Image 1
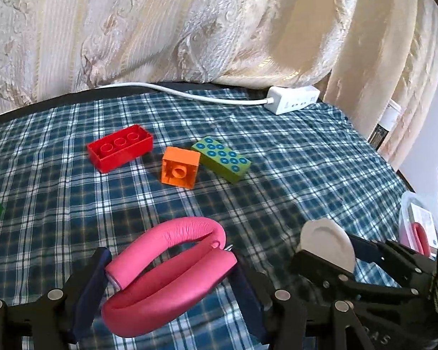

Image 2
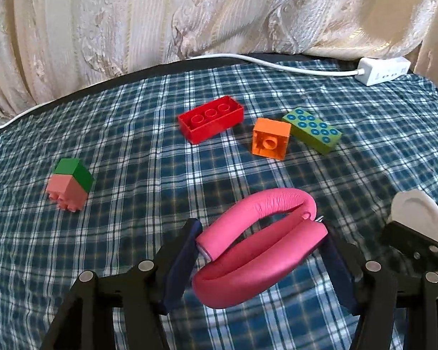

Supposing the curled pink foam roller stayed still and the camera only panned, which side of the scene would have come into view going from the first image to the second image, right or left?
Left
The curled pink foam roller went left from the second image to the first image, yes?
Yes
